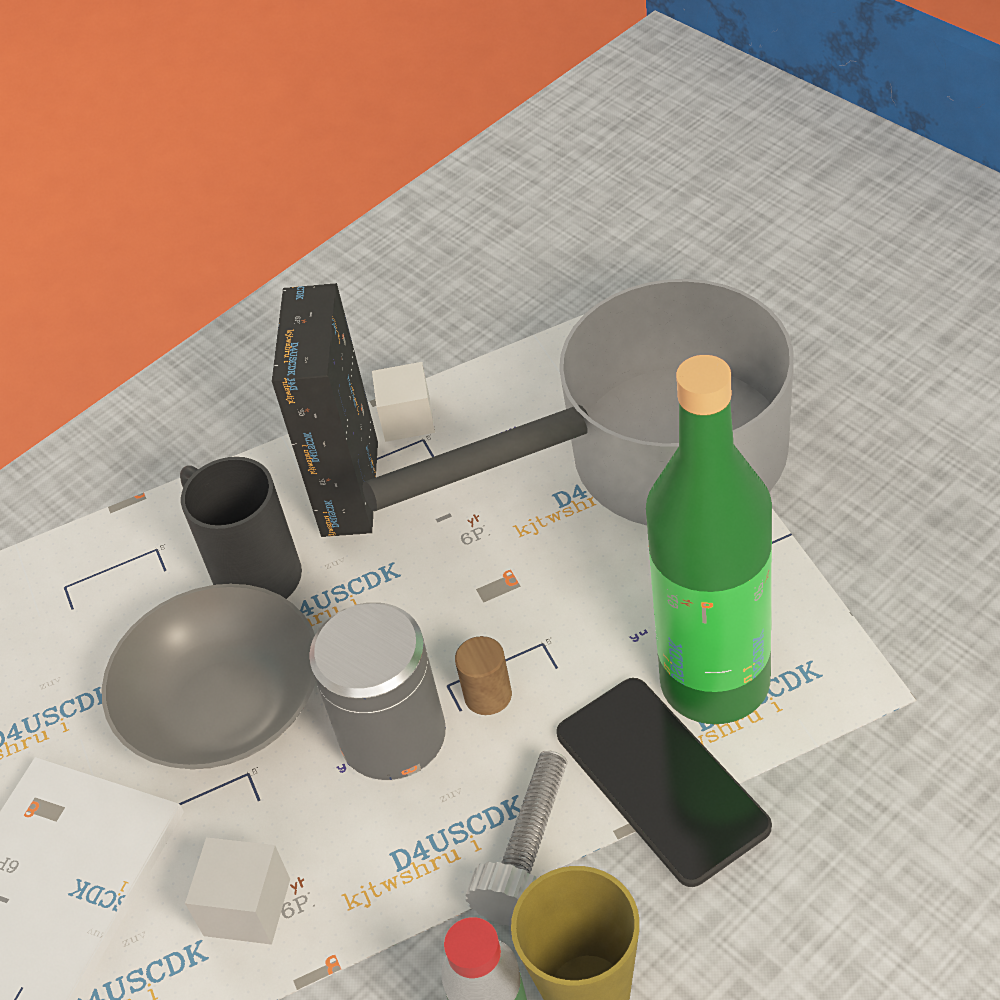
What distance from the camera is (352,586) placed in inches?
49.53

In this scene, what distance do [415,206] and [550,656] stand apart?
0.514 metres

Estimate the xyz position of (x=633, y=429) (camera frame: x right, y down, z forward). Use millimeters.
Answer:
(104, -55, 1319)

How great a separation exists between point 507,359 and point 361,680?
0.406 meters

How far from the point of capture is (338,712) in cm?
109.0

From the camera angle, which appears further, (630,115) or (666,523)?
(630,115)

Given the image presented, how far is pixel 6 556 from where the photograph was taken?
4.321ft

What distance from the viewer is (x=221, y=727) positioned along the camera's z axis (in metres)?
1.186

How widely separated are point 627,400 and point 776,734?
32.3 centimetres

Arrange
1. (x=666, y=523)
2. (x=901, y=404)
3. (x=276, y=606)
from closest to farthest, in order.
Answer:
(x=666, y=523)
(x=276, y=606)
(x=901, y=404)

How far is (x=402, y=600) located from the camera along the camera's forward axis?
1244 millimetres

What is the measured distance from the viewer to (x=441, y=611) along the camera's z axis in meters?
1.233

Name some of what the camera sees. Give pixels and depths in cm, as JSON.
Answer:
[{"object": "box", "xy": [325, 407], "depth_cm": 118.0}, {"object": "mug", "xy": [246, 541], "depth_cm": 119.3}]

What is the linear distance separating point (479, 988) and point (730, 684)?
0.278 m

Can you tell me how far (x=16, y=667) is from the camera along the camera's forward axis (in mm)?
1247

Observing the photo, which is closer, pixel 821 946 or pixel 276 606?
pixel 821 946

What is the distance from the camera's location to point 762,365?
1.303 m

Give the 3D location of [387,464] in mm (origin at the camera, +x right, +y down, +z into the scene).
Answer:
(-88, -28, 1332)
